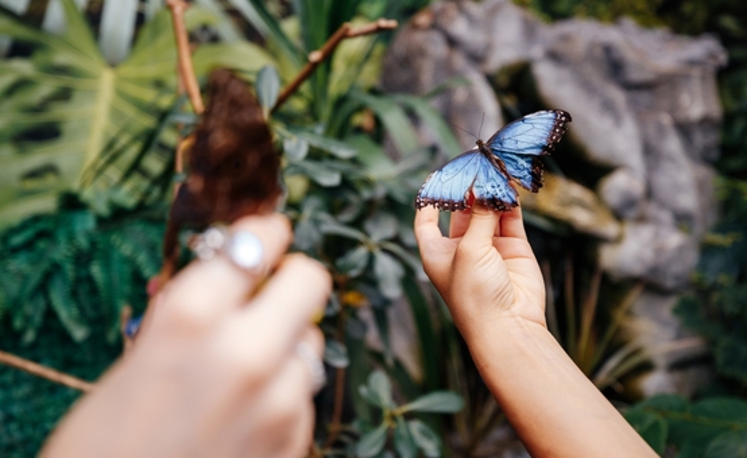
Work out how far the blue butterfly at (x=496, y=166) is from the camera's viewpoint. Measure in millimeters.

374 millimeters

